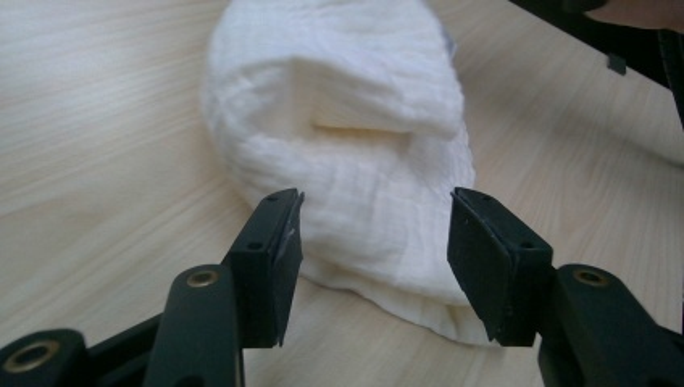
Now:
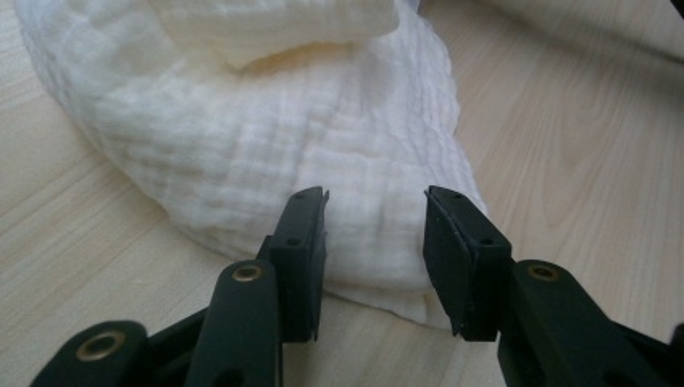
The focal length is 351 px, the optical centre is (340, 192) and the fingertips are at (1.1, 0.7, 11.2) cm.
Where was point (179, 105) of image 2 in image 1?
[296, 152]
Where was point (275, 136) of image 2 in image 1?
[357, 178]
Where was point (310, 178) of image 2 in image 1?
[380, 209]
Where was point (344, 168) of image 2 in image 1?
[403, 207]
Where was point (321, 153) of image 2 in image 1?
[387, 196]
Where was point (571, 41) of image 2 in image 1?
[571, 130]
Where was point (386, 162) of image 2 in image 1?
[431, 207]
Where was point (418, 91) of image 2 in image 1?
[449, 164]
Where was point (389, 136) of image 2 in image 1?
[431, 191]
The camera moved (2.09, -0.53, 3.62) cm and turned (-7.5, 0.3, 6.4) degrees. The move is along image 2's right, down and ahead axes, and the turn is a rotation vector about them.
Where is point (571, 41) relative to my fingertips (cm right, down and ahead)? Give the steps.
Same point in image 1: (571, 130)
Lens distortion: small, but there's too little parallax to triangulate reliably
Depth by eye ≈ 23.9 cm
Right of the camera ≈ 16.0 cm
Down from the camera ≈ -10.5 cm
Offset = (right, down, depth) - fingertips = (16.0, -10.5, 23.9) - (1.1, 0.7, 11.2) = (14.9, -11.2, 12.7) cm
Between the fingers? no
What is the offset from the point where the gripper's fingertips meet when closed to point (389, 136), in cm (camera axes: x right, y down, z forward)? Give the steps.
Same point in image 1: (431, 191)
Lens distortion: small
Corrected for the turn = (431, 191) rotated by (7.5, -0.3, -6.4) degrees = (427, 135)
Shift in x = 427 - 389 = 38 px
Pixels from centre = 427 - 340 = 87 px
Depth = (focal length * move right - pixels from centre * move ahead) / shift = (351 * 2.09 - 87 * 3.62) / 38 = (733.59 - 314.94) / 38 = 418.65 / 38 = 11.0 cm
Right of the camera = (x - centre x) * depth / focal length = (389 - 340) * 11.0 / 351 = 1.5 cm
Down from the camera = (y - centre y) * depth / focal length = (136 - 192) * 11.0 / 351 = -1.8 cm
Offset = (right, down, depth) - fingertips = (1.5, -1.8, 11.0) - (1.1, 0.7, 11.2) = (0.4, -2.5, -0.2) cm
Between the fingers? no
